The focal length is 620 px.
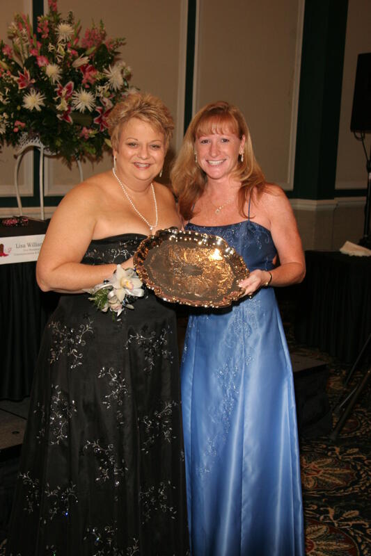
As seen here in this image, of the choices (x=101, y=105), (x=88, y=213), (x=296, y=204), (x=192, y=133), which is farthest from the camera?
(x=296, y=204)

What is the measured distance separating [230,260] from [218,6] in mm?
4615

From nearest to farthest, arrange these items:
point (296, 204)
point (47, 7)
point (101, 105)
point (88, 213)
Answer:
point (88, 213)
point (101, 105)
point (47, 7)
point (296, 204)

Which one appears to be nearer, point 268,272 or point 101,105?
point 268,272

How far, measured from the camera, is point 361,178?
780 centimetres

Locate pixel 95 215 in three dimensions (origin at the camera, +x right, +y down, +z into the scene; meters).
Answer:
(-0.30, -0.21, 2.02)

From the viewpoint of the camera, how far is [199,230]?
2365 mm

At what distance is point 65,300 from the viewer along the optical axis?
84.0 inches

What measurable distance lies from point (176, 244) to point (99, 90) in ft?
4.99

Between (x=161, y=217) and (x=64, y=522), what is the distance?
1107mm

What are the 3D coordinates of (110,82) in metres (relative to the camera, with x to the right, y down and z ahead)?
(-0.41, -1.06, 3.34)

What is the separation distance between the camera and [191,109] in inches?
233

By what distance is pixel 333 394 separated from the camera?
4.43 meters

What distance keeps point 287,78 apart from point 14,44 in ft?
14.0

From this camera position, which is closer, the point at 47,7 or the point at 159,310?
the point at 159,310

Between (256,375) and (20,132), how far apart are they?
6.40 ft

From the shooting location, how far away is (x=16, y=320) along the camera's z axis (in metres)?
3.15

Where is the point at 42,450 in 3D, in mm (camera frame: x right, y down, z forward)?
(-499, 601, 2148)

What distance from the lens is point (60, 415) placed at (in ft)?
6.73

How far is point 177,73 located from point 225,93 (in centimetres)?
70

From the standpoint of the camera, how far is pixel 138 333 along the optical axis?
6.81 ft

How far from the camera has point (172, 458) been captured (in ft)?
7.25

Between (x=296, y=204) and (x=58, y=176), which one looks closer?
(x=58, y=176)
